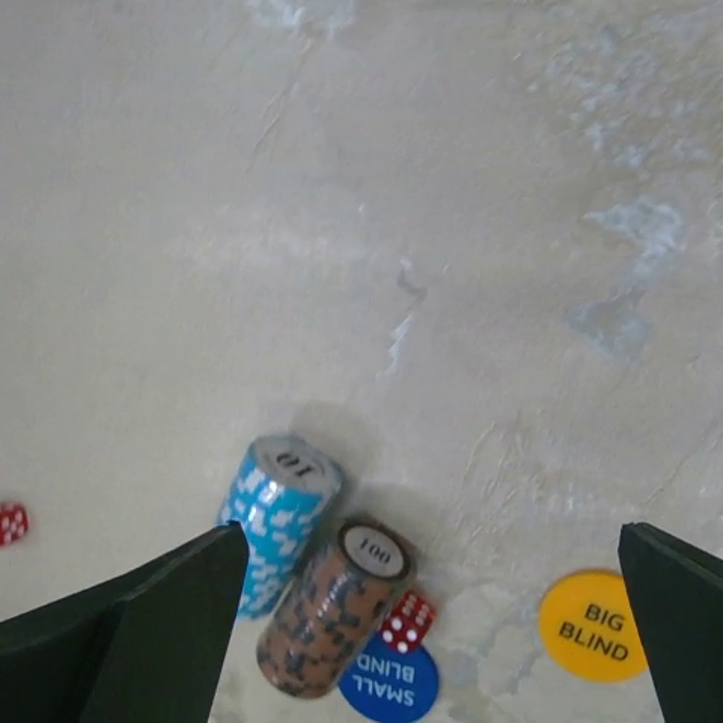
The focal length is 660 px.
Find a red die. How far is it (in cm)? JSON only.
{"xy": [407, 619], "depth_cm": 27.2}
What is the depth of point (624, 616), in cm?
26.1
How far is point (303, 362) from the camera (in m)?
0.277
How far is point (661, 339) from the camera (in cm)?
23.9
